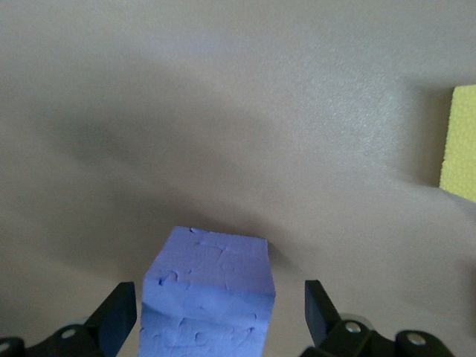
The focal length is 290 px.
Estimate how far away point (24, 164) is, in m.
0.183
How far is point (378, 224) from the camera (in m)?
0.181
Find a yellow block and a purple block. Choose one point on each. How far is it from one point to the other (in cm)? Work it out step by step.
Yellow block: pixel (458, 171), depth ≈ 16.0 cm
Purple block: pixel (209, 295), depth ≈ 13.1 cm
Difference across the image ≈ 14.8 cm
Depth difference = 16.0 - 13.1 = 2.9 cm
Total distance = √(difference across the image² + depth difference²) = √(14.8² + 2.9²) = 15.1 cm
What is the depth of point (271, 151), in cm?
17.4
